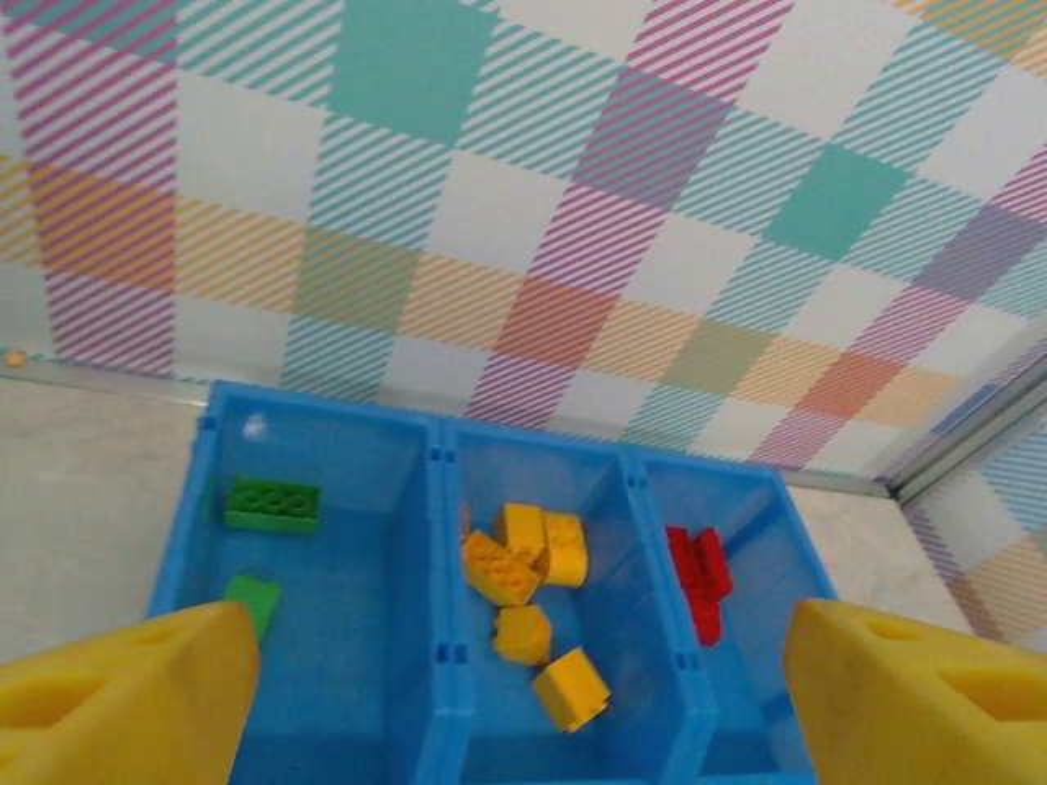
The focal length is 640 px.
(1) Suppose the yellow brick located at (573, 690) slid a tiny bit left within the picture. Would its on-screen distance from the small green brick located at (259, 596) grow? Format: JSON
Solution: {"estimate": "no"}
(2) Seen from the camera, does reaching the yellow brick located at (573, 690) from its right put the hand between the small green brick located at (259, 596) and the yellow brick located at (573, 690)? Format: JSON
Solution: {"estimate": "no"}
